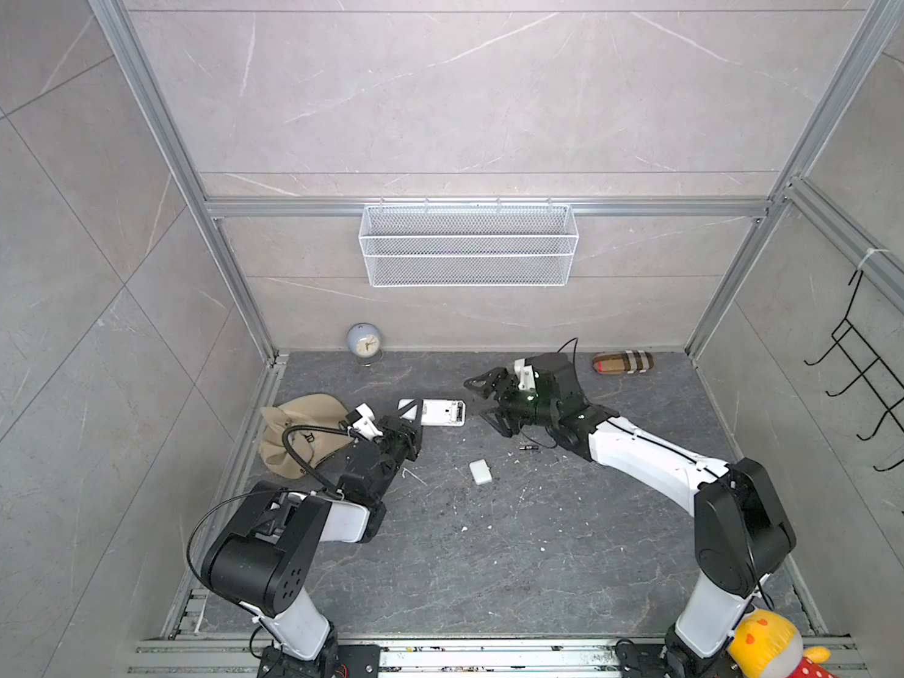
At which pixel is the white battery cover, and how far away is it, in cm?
(481, 471), 99.0 cm
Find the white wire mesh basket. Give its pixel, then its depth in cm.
(399, 252), 95.3 cm
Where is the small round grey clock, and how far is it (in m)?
(364, 339), 1.159 m
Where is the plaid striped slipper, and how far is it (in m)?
(632, 362), 1.162 m
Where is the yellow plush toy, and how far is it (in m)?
(768, 645), 0.709 m
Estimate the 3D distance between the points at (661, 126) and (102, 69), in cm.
94.0
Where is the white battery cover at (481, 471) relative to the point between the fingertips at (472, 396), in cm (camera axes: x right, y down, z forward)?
2.2, 16.8, 12.8
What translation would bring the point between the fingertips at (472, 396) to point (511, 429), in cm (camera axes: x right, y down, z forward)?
6.9, 5.9, -5.1
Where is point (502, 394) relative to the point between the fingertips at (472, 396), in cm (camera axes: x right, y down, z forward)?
4.8, -0.6, -10.0
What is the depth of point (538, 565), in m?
0.86
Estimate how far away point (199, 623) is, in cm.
80.3
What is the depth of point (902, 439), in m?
0.68
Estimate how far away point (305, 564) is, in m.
0.50
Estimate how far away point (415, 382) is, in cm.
116.5
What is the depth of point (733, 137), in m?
0.85
